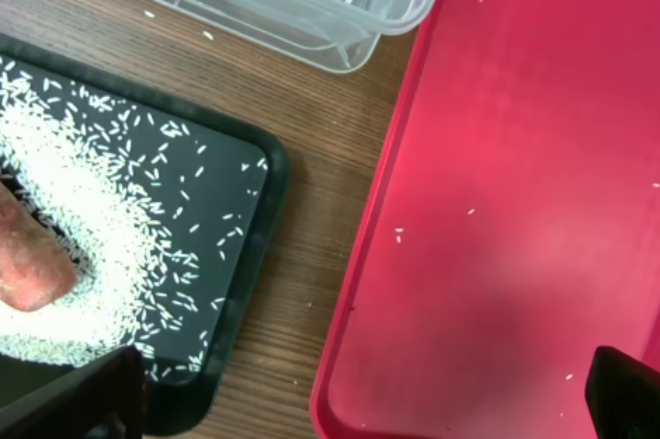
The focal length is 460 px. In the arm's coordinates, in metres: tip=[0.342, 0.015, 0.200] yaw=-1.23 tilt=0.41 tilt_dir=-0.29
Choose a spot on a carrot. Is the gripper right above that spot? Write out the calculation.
Carrot: at (24, 262)
Going straight down, the gripper lands at: (288, 219)
Gap right in the picture ≈ -0.136 m
Gap up in the picture ≈ -0.013 m
Picture right, in the arm's axes = (cos(yaw), sin(yaw)) = (cos(-1.23), sin(-1.23)) = (0.334, -0.942)
Picture up, in the arm's axes = (-sin(yaw), cos(yaw)) = (0.942, 0.334)
Move = gap right × picture right + gap up × picture up = -0.136 × (0.334, -0.942) + (-0.013) × (0.942, 0.334) = (-0.058, 0.124) m
Goal = tip + move = (0.342, 0.015) + (-0.058, 0.124) = (0.284, 0.139) m
Length of the move = √((-0.058)² + 0.124²) = 0.137 m
Lined up (within 0.02 m)? 0.137 ≥ 0.02, so no
